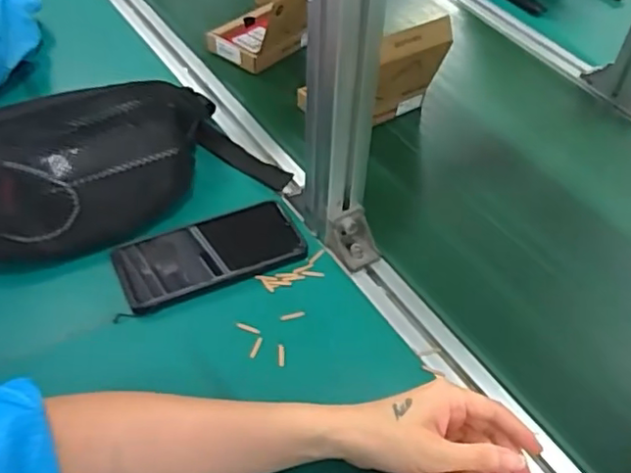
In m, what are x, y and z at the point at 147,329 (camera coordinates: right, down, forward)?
(-0.140, 0.079, 0.521)

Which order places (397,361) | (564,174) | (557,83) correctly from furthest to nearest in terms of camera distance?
1. (557,83)
2. (564,174)
3. (397,361)

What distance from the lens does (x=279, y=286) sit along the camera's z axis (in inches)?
21.74

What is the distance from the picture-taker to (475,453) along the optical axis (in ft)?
1.28

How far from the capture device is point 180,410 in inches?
16.20

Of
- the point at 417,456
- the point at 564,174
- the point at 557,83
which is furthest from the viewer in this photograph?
the point at 557,83

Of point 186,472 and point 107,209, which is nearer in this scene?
point 186,472

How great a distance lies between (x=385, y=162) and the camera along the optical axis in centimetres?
69.3

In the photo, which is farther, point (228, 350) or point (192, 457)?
point (228, 350)

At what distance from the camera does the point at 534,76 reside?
2.738 ft

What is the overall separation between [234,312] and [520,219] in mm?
331

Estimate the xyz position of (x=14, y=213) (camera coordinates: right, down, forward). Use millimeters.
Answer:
(-264, -18, 562)

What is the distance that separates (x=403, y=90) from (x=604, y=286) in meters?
0.31

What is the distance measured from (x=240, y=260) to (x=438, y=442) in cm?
25.7

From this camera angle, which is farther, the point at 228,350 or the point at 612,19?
the point at 612,19

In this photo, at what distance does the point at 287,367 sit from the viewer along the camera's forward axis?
495 mm

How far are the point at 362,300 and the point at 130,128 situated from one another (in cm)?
26.9

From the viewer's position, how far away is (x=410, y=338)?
52.0 cm

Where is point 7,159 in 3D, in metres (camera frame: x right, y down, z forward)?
(-0.261, -0.064, 0.547)

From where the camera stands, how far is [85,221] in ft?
1.88

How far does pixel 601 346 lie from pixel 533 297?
0.08 metres

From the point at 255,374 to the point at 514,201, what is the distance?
1.182ft

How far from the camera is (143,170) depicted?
1.920 feet
